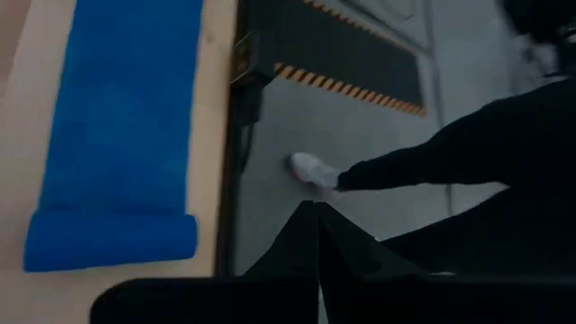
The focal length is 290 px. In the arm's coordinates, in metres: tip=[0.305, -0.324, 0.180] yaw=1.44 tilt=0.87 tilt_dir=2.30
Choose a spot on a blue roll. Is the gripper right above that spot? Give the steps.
Blue roll: at (75, 239)
Going straight down, the gripper lands at: (187, 230)
Offset right in the image ≈ -0.070 m
Offset up in the image ≈ -0.008 m
Image right, in the arm's axes = (cos(yaw), sin(yaw)) = (cos(1.44), sin(1.44)) = (0.130, 0.991)
Image up, in the arm's axes = (-sin(yaw), cos(yaw)) = (-0.991, 0.130)
Move = offset right · image right + offset up · image up = -0.070 · (0.130, 0.991) + (-0.008) · (-0.991, 0.130) = (-0.001, -0.070) m
Goal = tip + move = (0.305, -0.324) + (-0.001, -0.070) = (0.304, -0.394) m
Distance to move = √((-0.001)² + (-0.070)²) = 0.070 m
Lined up (within 0.02 m)? 0.070 ≥ 0.02, so no
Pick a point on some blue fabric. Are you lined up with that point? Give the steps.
Blue fabric: at (114, 176)
Going straight down, the gripper lands at: (187, 230)
Offset right in the image ≈ -0.051 m
Offset up in the image ≈ 0.041 m
Image right, in the arm's axes = (cos(yaw), sin(yaw)) = (cos(1.44), sin(1.44)) = (0.130, 0.991)
Image up, in the arm's axes = (-sin(yaw), cos(yaw)) = (-0.991, 0.130)
Move = offset right · image right + offset up · image up = -0.051 · (0.130, 0.991) + 0.041 · (-0.991, 0.130) = (-0.047, -0.045) m
Goal = tip + move = (0.305, -0.324) + (-0.047, -0.045) = (0.258, -0.369) m
Distance to move = √((-0.047)² + (-0.045)²) = 0.065 m
Lined up (within 0.02 m)? 0.065 ≥ 0.02, so no
